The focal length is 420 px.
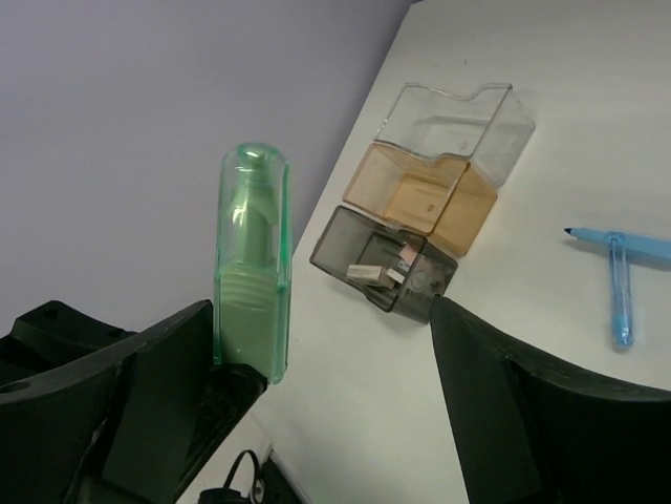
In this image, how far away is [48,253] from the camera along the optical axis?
507 mm

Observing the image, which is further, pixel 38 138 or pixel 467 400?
pixel 38 138

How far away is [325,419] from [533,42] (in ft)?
1.60

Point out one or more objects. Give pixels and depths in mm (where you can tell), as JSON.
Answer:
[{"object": "green highlighter", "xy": [253, 264], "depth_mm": 130}, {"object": "clear bin", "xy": [456, 121]}, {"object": "grey bin", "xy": [383, 269], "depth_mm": 462}, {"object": "tan bin", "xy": [419, 200], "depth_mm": 501}]

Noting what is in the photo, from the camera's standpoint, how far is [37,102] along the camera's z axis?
467mm

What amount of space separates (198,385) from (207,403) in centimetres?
1.9

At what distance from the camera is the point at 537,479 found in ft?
0.24

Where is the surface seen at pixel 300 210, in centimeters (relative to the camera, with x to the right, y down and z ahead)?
(-6.1, -7.3, 68.0)

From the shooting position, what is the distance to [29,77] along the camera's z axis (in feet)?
1.50

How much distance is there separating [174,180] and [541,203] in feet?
1.49

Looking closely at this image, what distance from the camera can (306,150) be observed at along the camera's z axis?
0.66 m

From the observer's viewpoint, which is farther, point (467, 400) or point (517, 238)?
point (517, 238)

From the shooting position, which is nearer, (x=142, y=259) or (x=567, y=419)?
(x=567, y=419)

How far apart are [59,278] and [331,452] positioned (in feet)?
1.31

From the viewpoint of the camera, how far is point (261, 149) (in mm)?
124

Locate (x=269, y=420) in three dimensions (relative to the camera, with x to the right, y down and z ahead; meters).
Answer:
(-0.091, 0.223, 0.557)

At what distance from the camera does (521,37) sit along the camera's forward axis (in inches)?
18.70

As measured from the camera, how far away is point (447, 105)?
52.6 cm
